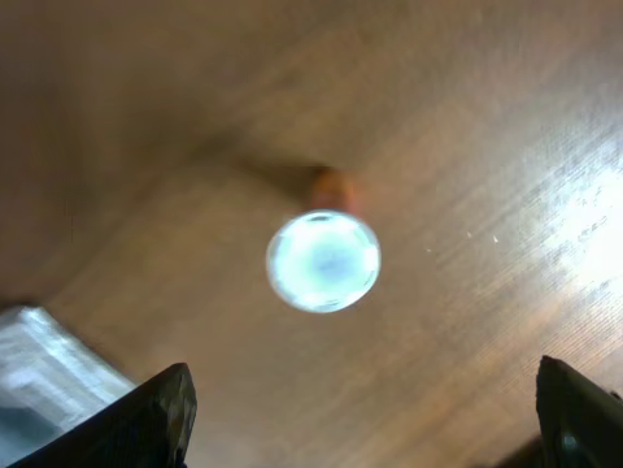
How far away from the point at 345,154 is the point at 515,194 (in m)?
0.11

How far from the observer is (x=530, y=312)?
281mm

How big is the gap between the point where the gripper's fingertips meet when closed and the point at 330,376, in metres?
0.22

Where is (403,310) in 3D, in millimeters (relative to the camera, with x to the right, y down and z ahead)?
(64, 52, 286)

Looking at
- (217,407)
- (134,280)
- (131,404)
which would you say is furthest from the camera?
(217,407)

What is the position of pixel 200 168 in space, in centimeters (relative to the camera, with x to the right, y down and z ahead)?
(-6.8, -4.1, 26.9)

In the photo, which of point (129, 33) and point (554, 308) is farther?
point (554, 308)

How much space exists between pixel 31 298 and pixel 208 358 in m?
0.12

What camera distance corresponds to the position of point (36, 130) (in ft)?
0.89

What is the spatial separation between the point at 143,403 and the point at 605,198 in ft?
0.95

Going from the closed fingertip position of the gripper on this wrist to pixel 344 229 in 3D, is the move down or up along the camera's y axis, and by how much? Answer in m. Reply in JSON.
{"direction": "up", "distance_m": 0.036}

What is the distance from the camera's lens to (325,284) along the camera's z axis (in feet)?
0.45

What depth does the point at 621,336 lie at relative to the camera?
28.1 centimetres

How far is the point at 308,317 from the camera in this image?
0.961 ft

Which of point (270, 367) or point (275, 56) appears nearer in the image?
point (275, 56)

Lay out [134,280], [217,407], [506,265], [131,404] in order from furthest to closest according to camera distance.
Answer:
[217,407] > [134,280] > [506,265] > [131,404]

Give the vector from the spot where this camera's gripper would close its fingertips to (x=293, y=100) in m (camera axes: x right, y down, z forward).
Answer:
(-0.018, -0.114, 0.160)

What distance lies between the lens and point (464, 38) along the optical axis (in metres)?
0.24

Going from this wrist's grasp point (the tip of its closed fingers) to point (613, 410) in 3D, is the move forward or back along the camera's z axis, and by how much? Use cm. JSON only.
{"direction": "back", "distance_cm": 3.0}

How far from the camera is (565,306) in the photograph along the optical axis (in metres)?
0.28

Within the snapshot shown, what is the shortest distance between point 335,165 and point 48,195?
0.601 feet

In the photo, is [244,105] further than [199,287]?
No

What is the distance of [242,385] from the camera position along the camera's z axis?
311 mm

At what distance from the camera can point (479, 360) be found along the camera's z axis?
0.29m

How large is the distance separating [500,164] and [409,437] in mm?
212

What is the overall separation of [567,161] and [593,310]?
0.354ft

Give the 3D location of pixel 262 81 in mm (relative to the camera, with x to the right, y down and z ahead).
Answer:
(-28, -91, 253)
